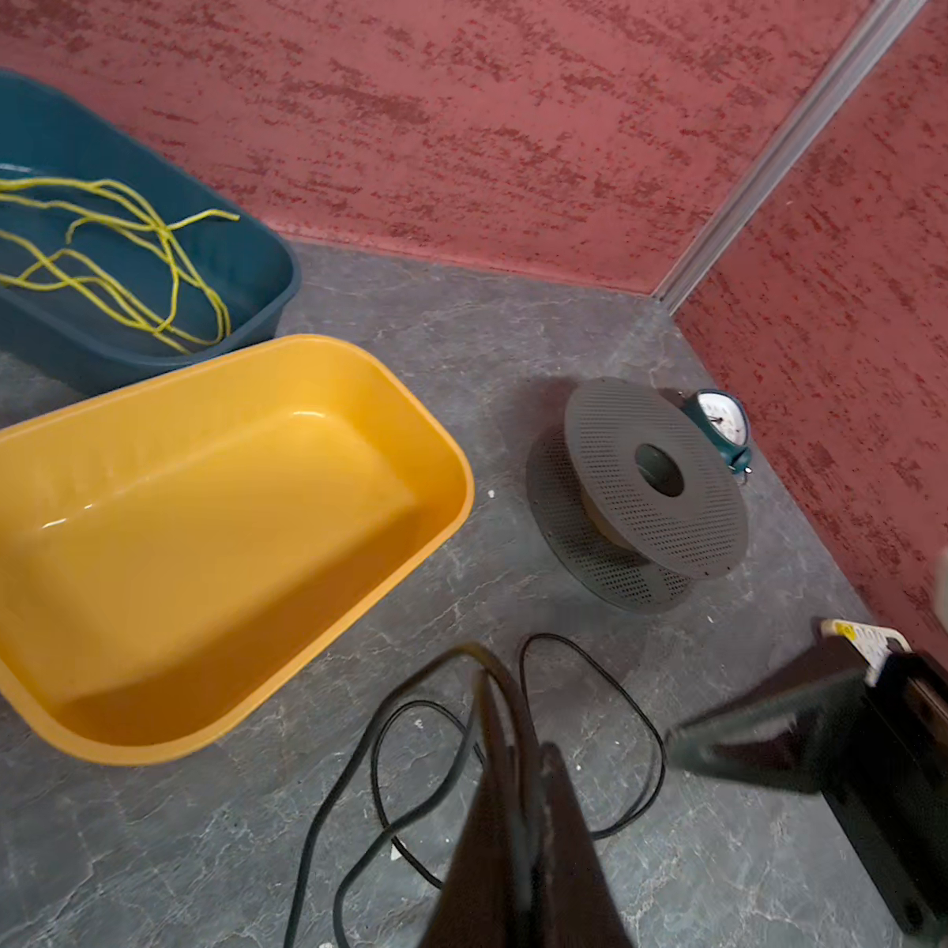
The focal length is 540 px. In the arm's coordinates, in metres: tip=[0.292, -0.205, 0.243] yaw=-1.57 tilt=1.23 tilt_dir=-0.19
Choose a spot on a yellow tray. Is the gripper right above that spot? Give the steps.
Yellow tray: pixel (148, 547)
Spot straight below the gripper: (280, 901)
Offset right in the picture ≈ -0.113 m
Offset up in the picture ≈ 0.145 m
Picture right, in the arm's axes = (cos(yaw), sin(yaw)) = (cos(-1.57), sin(-1.57)) = (0.001, -1.000)
Picture up, in the arm's axes = (-sin(yaw), cos(yaw)) = (1.000, 0.001)
Move = offset right × picture right + offset up × picture up = -0.113 × (0.001, -1.000) + 0.145 × (1.000, 0.001) = (0.145, 0.113) m
New position = tip + move = (0.292, -0.205) + (0.145, 0.113) = (0.437, -0.092) m
Length of the move = √(0.145² + 0.113²) = 0.184 m
Lined up (within 0.02 m)? 0.184 ≥ 0.02, so no
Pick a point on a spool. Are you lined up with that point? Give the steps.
Spool: pixel (637, 508)
Spot straight below the gripper: (280, 901)
Offset right in the picture ≈ 0.195 m
Offset up in the picture ≈ 0.235 m
Picture right, in the arm's axes = (cos(yaw), sin(yaw)) = (cos(-1.57), sin(-1.57)) = (0.001, -1.000)
Picture up, in the arm's axes = (-sin(yaw), cos(yaw)) = (1.000, 0.001)
Move = offset right × picture right + offset up × picture up = 0.195 × (0.001, -1.000) + 0.235 × (1.000, 0.001) = (0.235, -0.195) m
New position = tip + move = (0.292, -0.205) + (0.235, -0.195) = (0.527, -0.400) m
Length of the move = √(0.235² + (-0.195)²) = 0.305 m
Lined up (within 0.02 m)? 0.305 ≥ 0.02, so no
